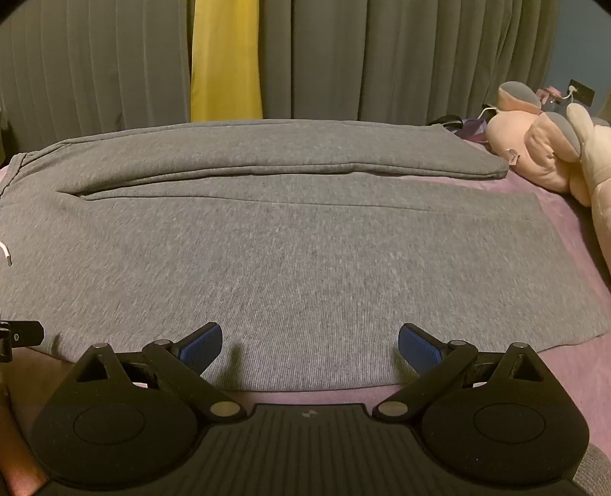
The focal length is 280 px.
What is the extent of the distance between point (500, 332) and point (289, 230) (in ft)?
0.649

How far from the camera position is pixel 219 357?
159mm

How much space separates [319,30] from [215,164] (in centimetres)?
93.5

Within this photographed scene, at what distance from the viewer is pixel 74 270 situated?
0.619 feet

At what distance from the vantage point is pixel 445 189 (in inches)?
13.09

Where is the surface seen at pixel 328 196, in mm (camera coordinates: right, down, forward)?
(19, -64, 283)

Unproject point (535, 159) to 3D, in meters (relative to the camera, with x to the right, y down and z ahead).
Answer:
(0.426, -0.190, 0.386)

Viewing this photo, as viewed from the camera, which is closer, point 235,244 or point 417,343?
point 417,343

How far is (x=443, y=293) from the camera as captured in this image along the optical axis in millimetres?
208

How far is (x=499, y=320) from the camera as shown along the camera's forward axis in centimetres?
19.4

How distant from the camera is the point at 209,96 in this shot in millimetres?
910

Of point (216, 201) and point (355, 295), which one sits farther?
point (216, 201)

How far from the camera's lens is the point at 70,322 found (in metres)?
0.156

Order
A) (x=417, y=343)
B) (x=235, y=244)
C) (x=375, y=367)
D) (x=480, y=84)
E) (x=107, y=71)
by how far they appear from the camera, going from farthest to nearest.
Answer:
(x=480, y=84) → (x=107, y=71) → (x=235, y=244) → (x=375, y=367) → (x=417, y=343)

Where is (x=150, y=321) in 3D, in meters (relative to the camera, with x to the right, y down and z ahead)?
(-0.108, 0.042, 0.169)

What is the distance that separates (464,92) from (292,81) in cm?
81.1

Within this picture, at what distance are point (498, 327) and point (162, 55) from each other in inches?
50.91

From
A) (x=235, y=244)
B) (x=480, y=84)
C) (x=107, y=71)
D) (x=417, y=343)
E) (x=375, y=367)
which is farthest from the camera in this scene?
(x=480, y=84)

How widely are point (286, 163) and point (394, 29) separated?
1.043m

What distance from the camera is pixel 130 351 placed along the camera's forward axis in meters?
0.151

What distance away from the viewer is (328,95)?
1026 millimetres

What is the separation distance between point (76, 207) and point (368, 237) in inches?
12.61

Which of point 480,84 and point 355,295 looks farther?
point 480,84
